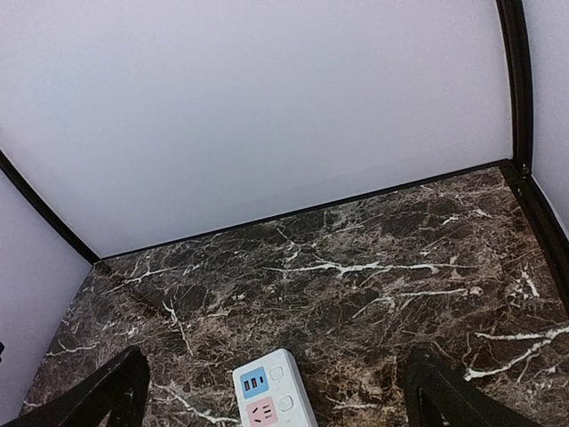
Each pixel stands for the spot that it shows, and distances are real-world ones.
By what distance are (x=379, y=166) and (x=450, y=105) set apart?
16.4cm

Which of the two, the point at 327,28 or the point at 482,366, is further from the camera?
the point at 327,28

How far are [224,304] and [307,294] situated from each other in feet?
0.482

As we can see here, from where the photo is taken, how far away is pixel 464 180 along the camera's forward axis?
43.2 centimetres

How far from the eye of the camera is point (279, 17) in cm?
36.8

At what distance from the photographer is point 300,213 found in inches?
22.49

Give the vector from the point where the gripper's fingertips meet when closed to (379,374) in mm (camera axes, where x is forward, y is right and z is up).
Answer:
(201, 114, -126)

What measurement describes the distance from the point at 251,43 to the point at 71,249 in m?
0.878

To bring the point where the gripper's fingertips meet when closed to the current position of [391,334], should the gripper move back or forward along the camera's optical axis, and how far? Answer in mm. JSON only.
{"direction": "forward", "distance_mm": 229}

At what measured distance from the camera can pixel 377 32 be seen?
35.7 cm

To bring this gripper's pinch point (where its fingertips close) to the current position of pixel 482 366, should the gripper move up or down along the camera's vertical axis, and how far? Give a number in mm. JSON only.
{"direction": "down", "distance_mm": 107}

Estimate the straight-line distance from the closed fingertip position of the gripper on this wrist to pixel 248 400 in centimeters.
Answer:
27.4

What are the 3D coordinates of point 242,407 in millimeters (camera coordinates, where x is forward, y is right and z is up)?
(305, -40, -225)

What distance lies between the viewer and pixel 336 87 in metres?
0.427

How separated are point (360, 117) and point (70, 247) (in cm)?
95.5

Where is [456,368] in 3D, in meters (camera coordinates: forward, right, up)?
(0.254, 0.190, -0.162)

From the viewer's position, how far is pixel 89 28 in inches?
15.82

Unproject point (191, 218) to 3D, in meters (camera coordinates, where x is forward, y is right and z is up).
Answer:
(0.687, -0.196, -0.009)

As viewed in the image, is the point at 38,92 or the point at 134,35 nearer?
the point at 134,35

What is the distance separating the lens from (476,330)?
27.1 centimetres

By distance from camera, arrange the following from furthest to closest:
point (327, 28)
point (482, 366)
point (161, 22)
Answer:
point (161, 22)
point (327, 28)
point (482, 366)

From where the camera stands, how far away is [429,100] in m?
0.405

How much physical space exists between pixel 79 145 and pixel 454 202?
0.765m

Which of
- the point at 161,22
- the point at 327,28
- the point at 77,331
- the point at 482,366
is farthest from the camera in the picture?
the point at 77,331

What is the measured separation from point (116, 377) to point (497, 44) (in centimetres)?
53.3

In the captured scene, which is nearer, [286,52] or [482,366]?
[482,366]

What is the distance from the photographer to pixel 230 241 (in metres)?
0.606
